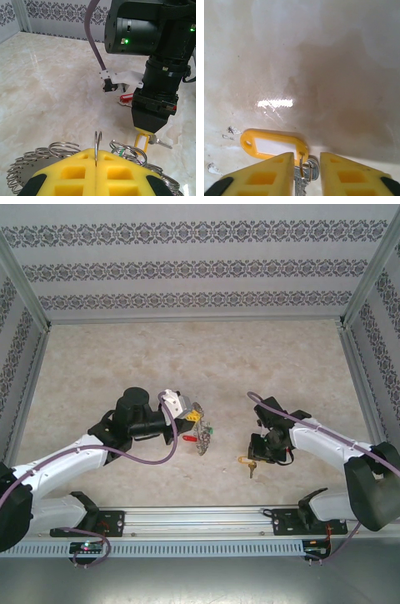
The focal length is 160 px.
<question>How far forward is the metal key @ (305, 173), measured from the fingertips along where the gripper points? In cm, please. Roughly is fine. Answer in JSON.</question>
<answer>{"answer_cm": 1}</answer>
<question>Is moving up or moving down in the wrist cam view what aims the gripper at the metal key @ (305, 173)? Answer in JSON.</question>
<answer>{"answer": "down"}</answer>
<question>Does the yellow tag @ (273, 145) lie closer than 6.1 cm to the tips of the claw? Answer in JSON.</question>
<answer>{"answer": true}</answer>
